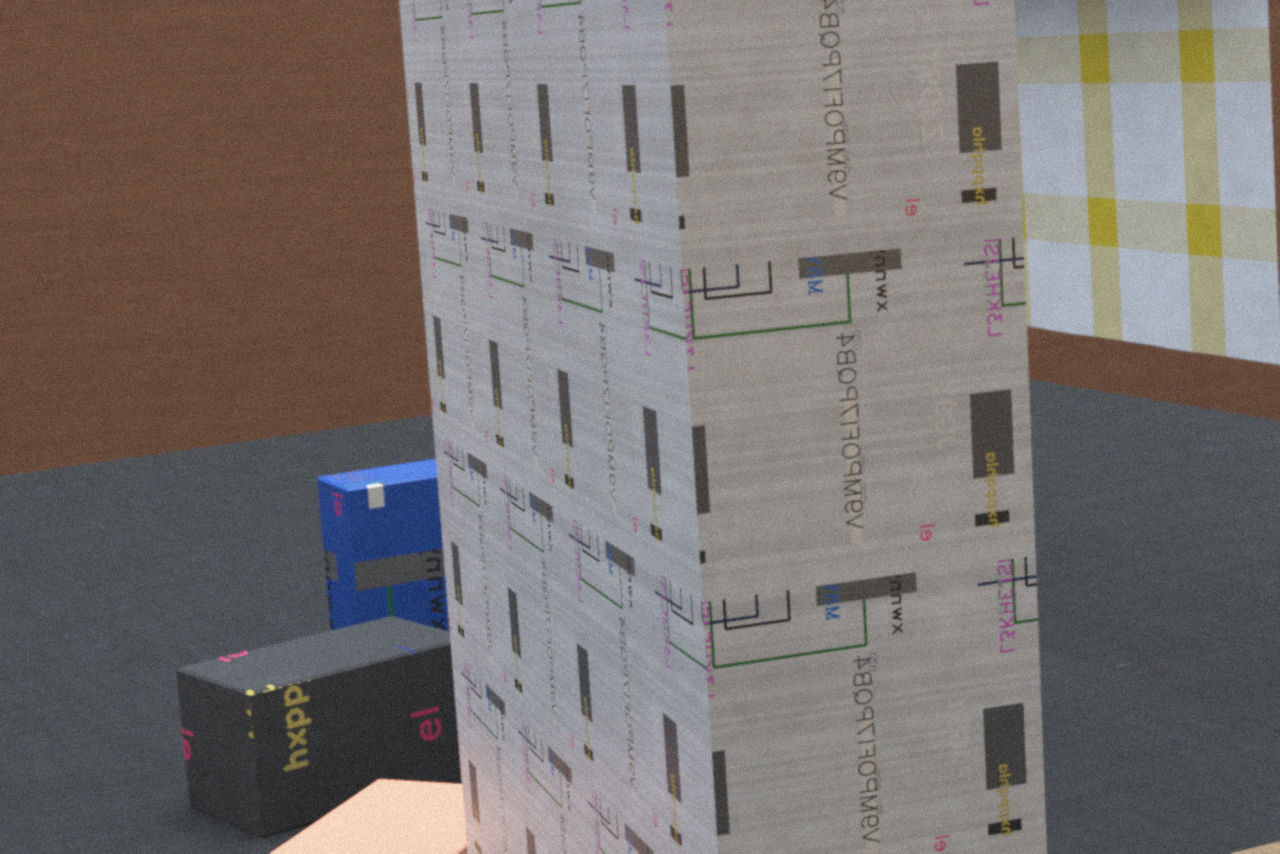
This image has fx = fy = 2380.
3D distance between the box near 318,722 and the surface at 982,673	34 cm.
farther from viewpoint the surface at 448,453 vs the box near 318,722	The box near 318,722.
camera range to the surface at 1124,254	70 cm.
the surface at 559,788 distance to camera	47 cm.
